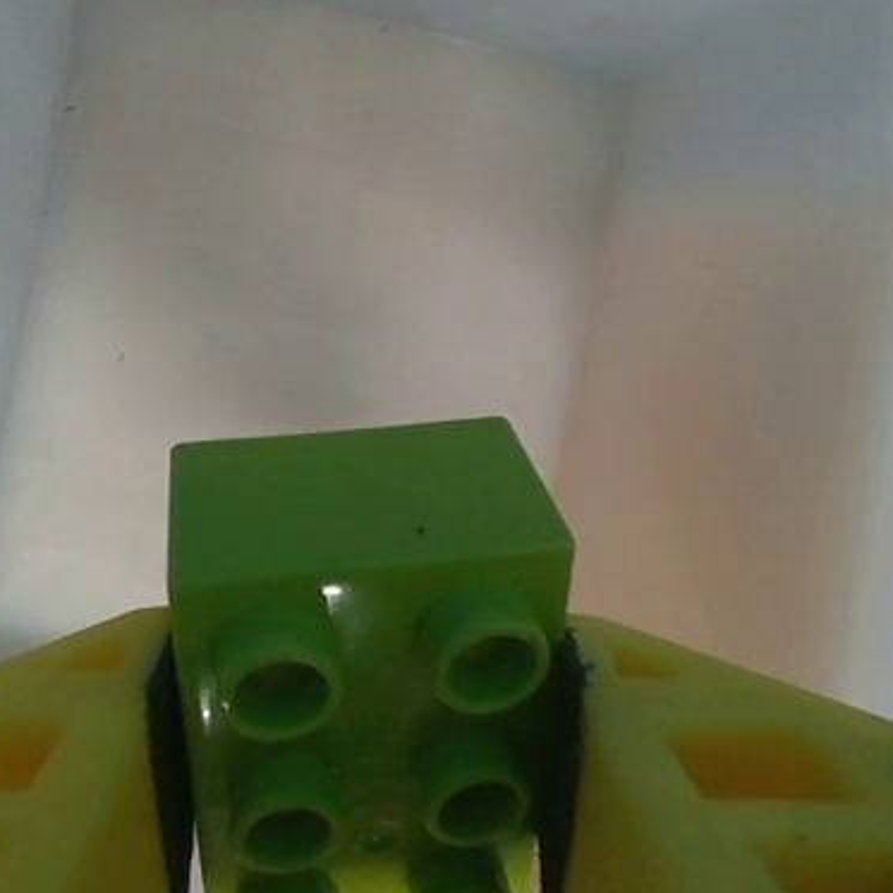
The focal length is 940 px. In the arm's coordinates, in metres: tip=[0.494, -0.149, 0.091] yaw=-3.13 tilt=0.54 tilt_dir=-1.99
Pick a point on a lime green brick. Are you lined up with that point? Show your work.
Lime green brick: pixel (367, 611)
Where the gripper would land: (366, 664)
Error right in the image ~ -0.005 m
Error up in the image ~ 0.011 m
Image right, in the arm's axes = (cos(yaw), sin(yaw)) = (cos(-3.13), sin(-3.13)) = (-1.000, -0.012)
Image up, in the arm's axes = (-sin(yaw), cos(yaw)) = (0.012, -1.000)
Move = error right * image right + error up * image up = -0.005 * (-1.000, -0.012) + 0.011 * (0.012, -1.000) = (0.005, -0.011) m
New position = tip + move = (0.494, -0.149) + (0.005, -0.011) = (0.499, -0.160) m
Length of the move = sqrt(0.005**2 + (-0.011)**2) = 0.012 m
Lined up (within 0.02 m)? 0.012 < 0.02, so yes
